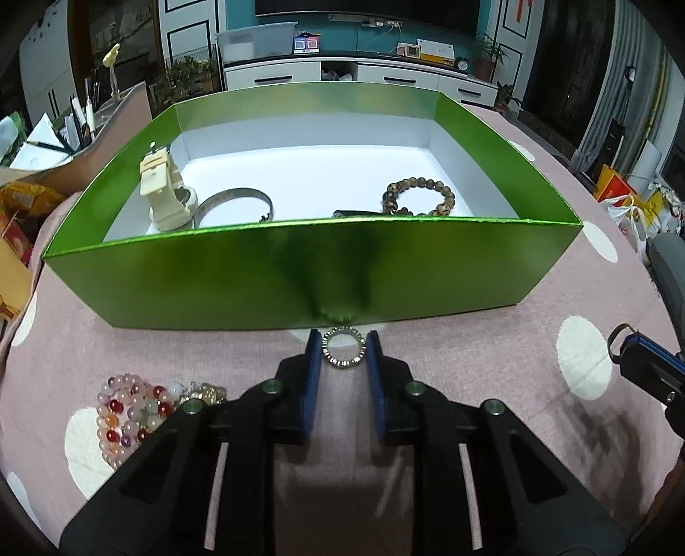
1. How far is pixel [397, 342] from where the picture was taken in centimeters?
13.1
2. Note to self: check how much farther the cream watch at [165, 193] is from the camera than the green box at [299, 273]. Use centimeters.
3.7
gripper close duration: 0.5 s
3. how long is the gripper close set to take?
0.5 s
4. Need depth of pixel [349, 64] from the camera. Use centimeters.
135.5
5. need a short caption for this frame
Gripper holding a ring by a jewelry box
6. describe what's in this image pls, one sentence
Two dark gripper jaws hold a small ring in front of an open green box with a watch and bracelets inside, on a pink tablecloth with white dots, with a cabinet and TV in the background.
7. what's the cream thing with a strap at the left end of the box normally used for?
Telling the time
